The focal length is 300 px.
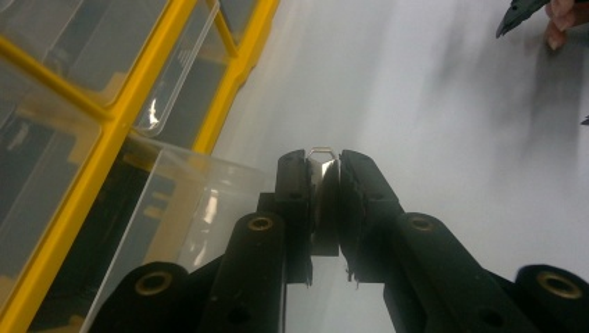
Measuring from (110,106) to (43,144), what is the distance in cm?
3.7

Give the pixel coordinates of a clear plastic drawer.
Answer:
[184,208]

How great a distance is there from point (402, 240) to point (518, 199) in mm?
241

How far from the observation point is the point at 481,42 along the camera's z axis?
0.296 meters

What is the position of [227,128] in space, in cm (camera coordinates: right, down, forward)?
(-6.6, -3.7, 29.3)

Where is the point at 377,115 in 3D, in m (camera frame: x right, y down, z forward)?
(0.077, -0.048, 0.282)

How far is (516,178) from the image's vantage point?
0.825 feet

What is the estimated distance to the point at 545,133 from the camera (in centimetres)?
26.0

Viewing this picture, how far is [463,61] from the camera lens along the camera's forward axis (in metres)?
0.291

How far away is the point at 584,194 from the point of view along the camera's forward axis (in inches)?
9.52

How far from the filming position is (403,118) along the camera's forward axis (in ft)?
0.914

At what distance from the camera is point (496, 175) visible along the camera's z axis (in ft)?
0.832

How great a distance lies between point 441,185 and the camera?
0.256m

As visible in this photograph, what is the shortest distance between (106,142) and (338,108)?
0.640 ft

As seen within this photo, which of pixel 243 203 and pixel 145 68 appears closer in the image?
pixel 145 68

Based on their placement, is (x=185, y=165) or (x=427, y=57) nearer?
(x=185, y=165)

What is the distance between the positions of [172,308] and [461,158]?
0.269 m

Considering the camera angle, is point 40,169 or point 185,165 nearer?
point 40,169
